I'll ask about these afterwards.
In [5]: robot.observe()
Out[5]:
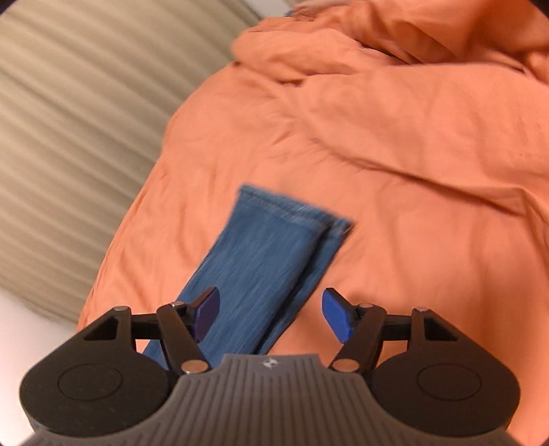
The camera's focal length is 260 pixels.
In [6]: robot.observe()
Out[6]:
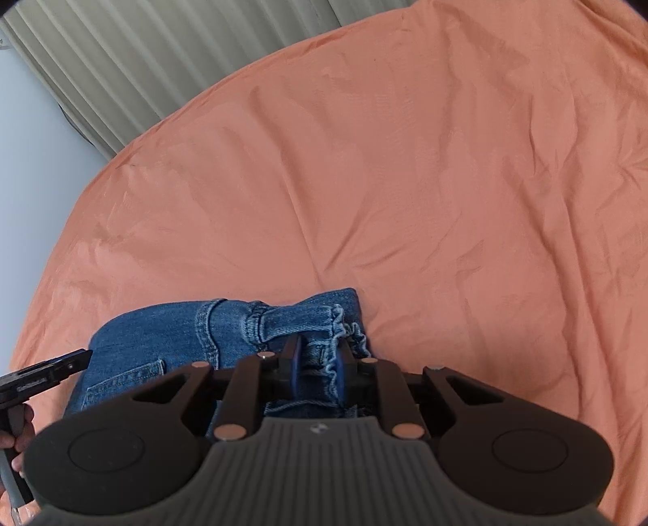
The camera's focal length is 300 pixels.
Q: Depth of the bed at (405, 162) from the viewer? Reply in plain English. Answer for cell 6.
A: Maybe 0.252 metres.
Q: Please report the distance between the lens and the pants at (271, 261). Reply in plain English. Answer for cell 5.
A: Depth: 0.243 metres.
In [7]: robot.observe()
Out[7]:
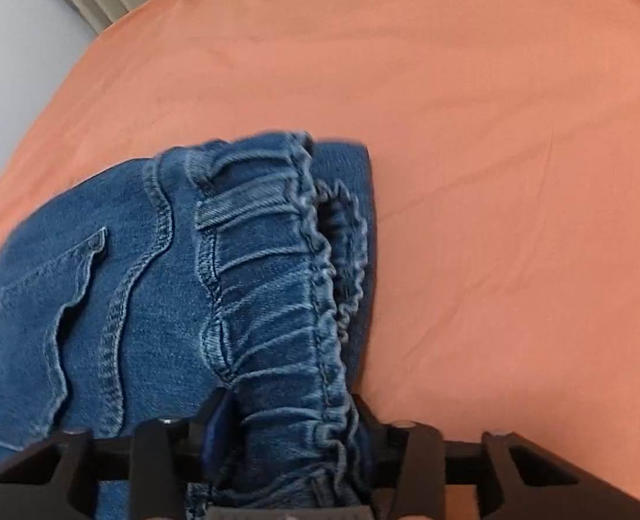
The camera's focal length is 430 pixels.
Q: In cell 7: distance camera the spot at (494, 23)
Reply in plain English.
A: The spot at (494, 23) sits about 0.288 metres away.
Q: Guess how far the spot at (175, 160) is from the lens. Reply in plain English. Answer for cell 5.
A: Roughly 0.530 metres from the viewpoint.
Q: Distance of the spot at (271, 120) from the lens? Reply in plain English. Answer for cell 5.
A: The camera is 0.344 metres from the spot at (271, 120).
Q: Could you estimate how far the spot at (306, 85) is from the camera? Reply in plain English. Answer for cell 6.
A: It's 0.435 metres away.
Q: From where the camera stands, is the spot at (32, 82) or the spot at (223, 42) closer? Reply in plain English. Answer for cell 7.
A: Looks like the spot at (223, 42).
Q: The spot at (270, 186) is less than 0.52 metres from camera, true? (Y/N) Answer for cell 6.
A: Y.
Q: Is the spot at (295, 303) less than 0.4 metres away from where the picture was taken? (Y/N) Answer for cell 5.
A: Y.
